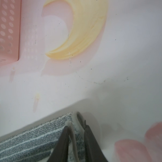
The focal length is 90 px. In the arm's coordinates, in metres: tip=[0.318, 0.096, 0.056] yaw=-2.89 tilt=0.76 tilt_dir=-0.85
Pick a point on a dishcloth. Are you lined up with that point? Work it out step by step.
Dishcloth: at (31, 140)
Going straight down, the gripper lands at: (87, 122)
Offset right in the picture ≈ -0.092 m
Offset up in the picture ≈ -0.033 m
Picture right, in the arm's axes = (cos(yaw), sin(yaw)) = (cos(-2.89), sin(-2.89)) = (-0.969, -0.249)
Picture up, in the arm's axes = (-sin(yaw), cos(yaw)) = (0.249, -0.969)
Move = offset right · picture right + offset up · picture up = -0.092 · (-0.969, -0.249) + (-0.033) · (0.249, -0.969) = (0.081, 0.055) m
Goal = tip + move = (0.318, 0.096) + (0.081, 0.055) = (0.399, 0.151) m
Length of the move = √(0.081² + 0.055²) = 0.098 m
Lined up (within 0.02 m)? 0.098 ≥ 0.02, so no
